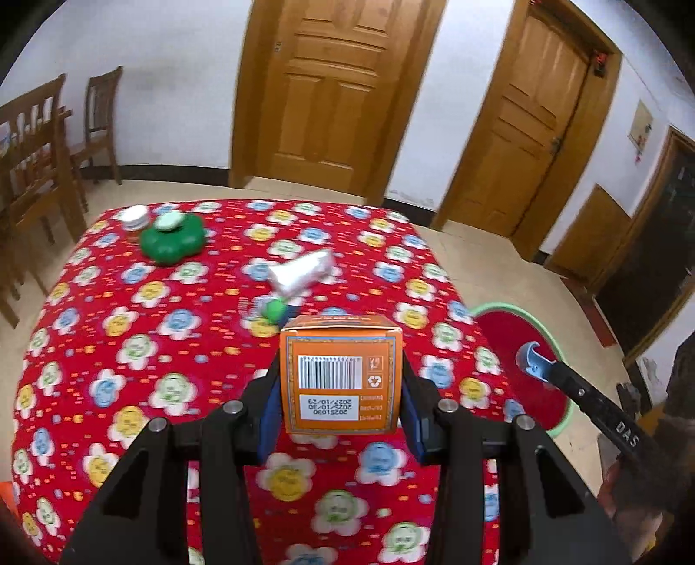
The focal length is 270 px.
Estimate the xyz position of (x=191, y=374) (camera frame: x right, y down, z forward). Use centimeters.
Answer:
(-13.0, 7.4, 19.1)

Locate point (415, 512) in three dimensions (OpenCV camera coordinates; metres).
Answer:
(0.054, 0.172, 0.145)

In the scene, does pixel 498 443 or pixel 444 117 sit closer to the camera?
pixel 498 443

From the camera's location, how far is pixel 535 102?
3.712 ft

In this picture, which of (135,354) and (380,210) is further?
(380,210)

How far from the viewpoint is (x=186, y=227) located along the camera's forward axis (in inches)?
11.29

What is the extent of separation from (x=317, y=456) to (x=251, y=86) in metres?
1.651

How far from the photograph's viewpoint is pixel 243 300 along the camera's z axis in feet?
0.854

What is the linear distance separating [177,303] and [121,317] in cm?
6.9

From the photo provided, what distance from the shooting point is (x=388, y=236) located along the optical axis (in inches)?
16.03

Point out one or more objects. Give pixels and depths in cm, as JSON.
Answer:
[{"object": "green clover-shaped container", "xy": [174, 239], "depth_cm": 27.0}, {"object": "white wrapper", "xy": [302, 270], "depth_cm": 27.4}, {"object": "flowered red table", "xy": [130, 348], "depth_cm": 18.7}, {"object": "white lidded jar", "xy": [135, 217], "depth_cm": 25.8}, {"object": "barcode", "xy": [340, 374], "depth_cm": 8.8}]

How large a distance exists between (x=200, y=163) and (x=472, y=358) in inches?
70.28

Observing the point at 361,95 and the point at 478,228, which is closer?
the point at 361,95

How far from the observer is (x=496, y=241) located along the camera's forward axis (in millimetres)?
1854

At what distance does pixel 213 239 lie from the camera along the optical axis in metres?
0.316

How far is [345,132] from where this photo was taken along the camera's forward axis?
4.783 ft

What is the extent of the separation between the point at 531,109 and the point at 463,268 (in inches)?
49.97

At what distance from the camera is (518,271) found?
162.6cm
